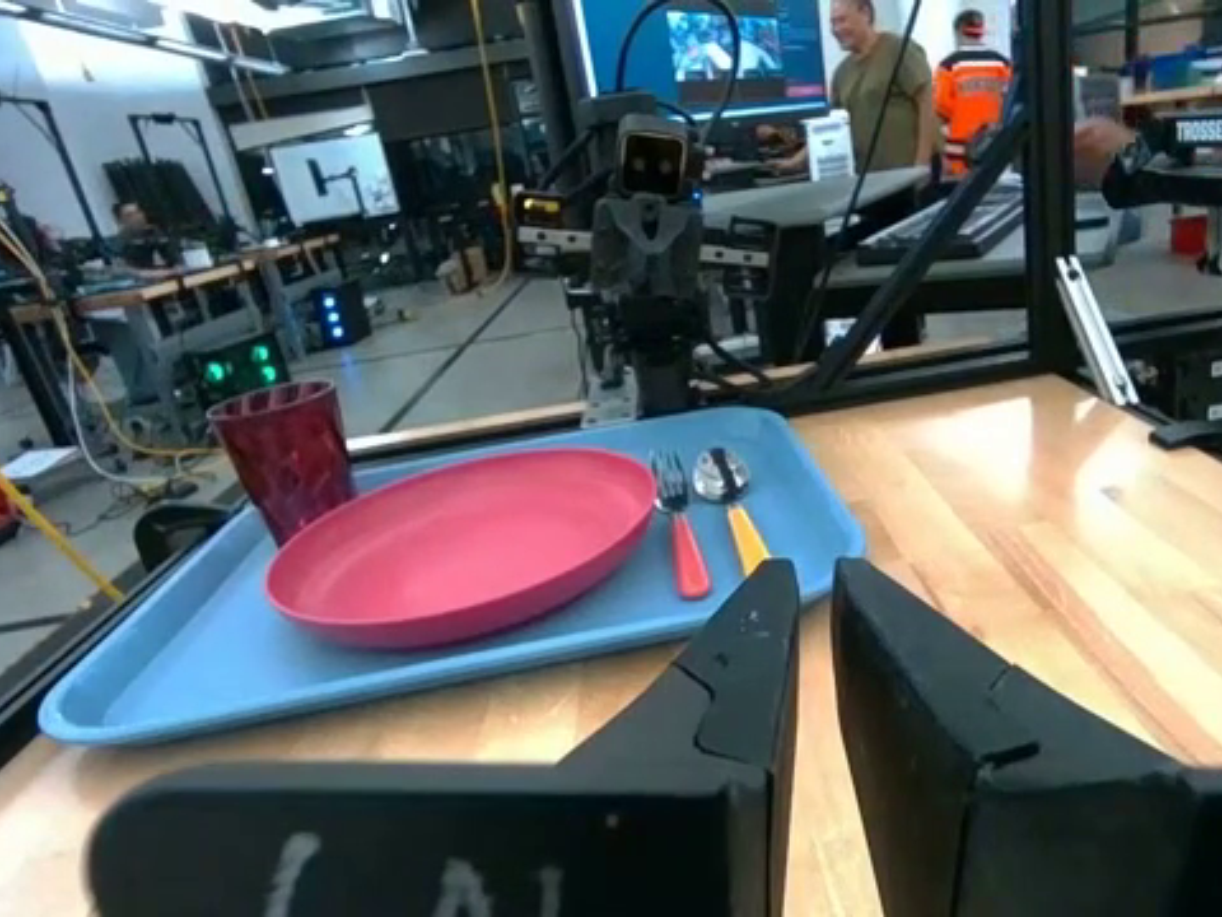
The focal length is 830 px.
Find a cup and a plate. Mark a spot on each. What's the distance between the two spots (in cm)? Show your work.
Cup: pixel (278, 424), depth ~ 59.3 cm
Plate: pixel (464, 548), depth ~ 57.4 cm
Gap in the image plane ~ 16.7 cm
Depth gap = 59.3 - 57.4 = 1.9 cm
Straight-line distance = sqrt(gap in the image plane**2 + depth gap**2) = sqrt(16.7**2 + 1.9**2) = 16.8 cm
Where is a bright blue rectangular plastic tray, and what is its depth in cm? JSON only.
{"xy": [204, 666], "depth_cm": 48.4}
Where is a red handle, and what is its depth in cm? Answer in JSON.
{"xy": [686, 548], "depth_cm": 52.3}
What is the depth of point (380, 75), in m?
5.26
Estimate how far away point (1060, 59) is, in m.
0.69
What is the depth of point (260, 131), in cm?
528.7
